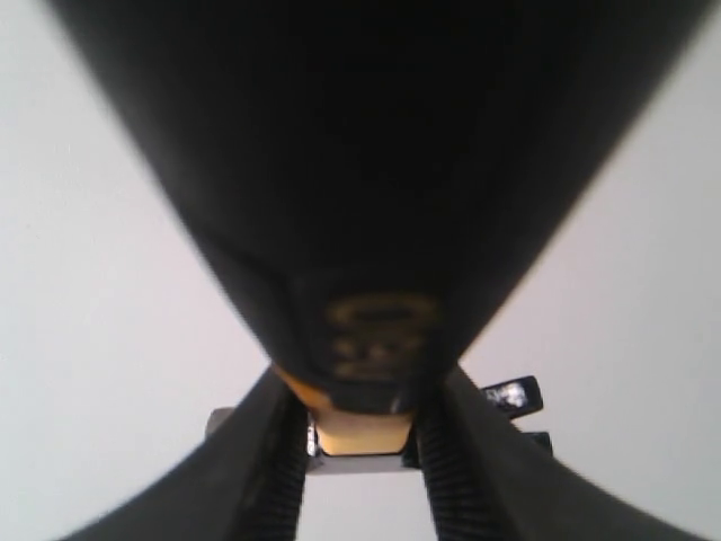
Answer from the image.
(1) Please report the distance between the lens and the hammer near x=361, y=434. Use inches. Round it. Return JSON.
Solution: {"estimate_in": 4}
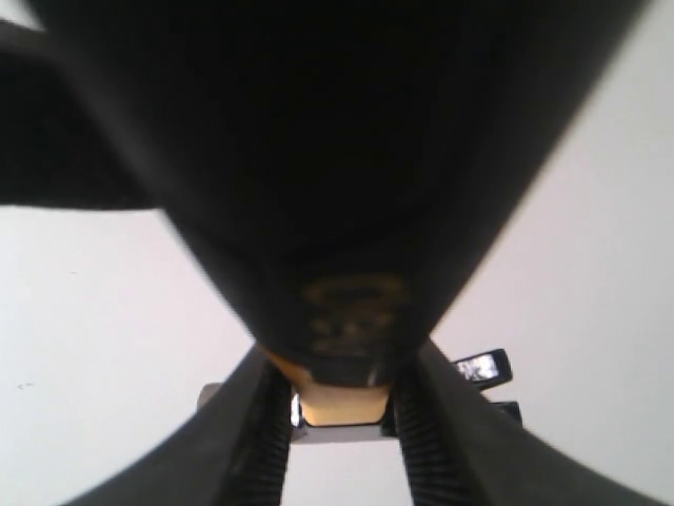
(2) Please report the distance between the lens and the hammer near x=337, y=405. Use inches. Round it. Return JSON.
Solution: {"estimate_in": 4}
